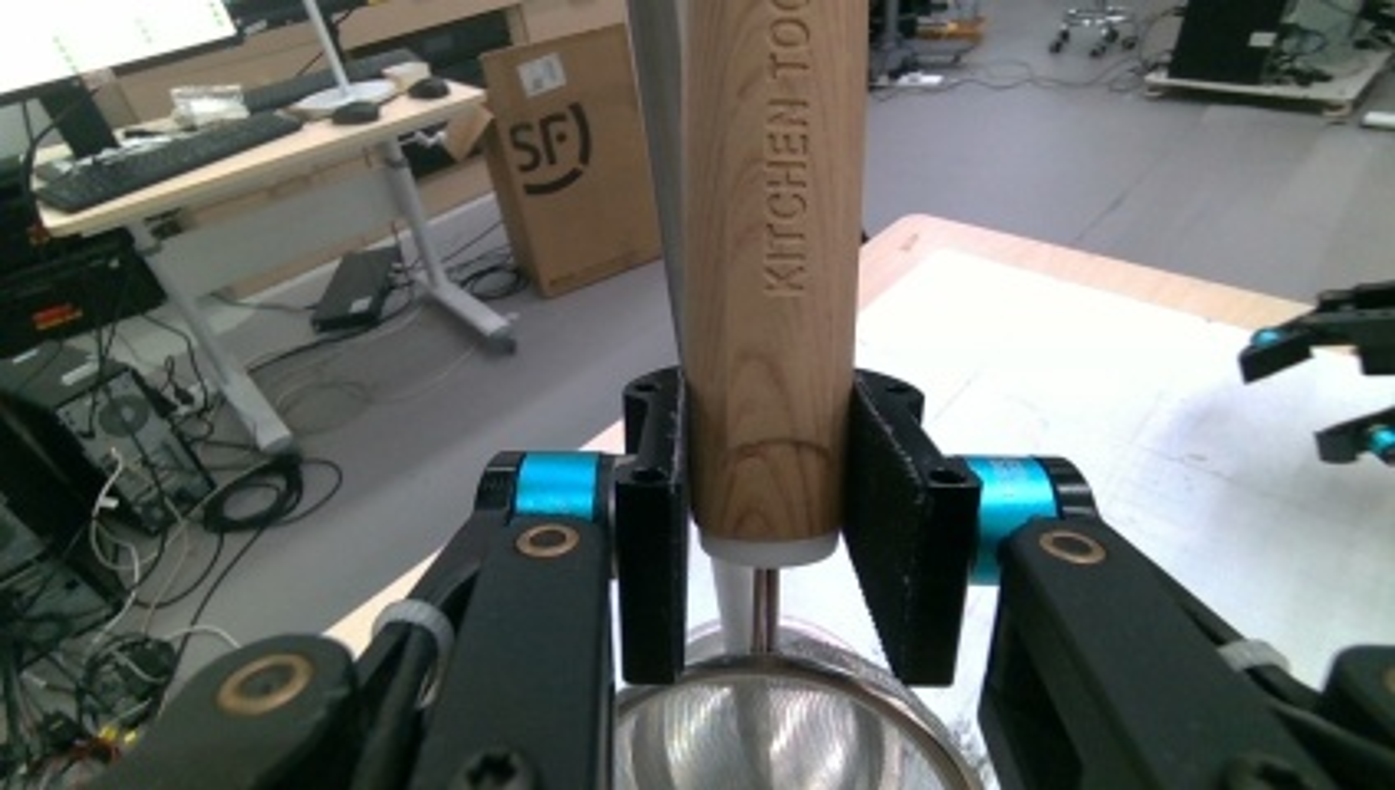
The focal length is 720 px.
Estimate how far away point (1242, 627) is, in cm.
39.6
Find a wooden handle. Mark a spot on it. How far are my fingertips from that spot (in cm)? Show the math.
Where the fingertips would meet: pixel (758, 442), depth ≈ 11.4 cm
Wooden handle: pixel (778, 51), depth ≈ 8.3 cm
Ahead = object depth − fingertip depth = 8.3 − 11.4 = -3.1 cm
Right of the fingertips ≈ 0.0 cm
Down from the fingertips ≈ -4.7 cm
Total distance = √(ahead² + right² + down²) = √((-3.1)² + 0.0² + (-4.7)²) = 5.6 cm
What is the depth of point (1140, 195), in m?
2.236
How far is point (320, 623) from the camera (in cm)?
126.0
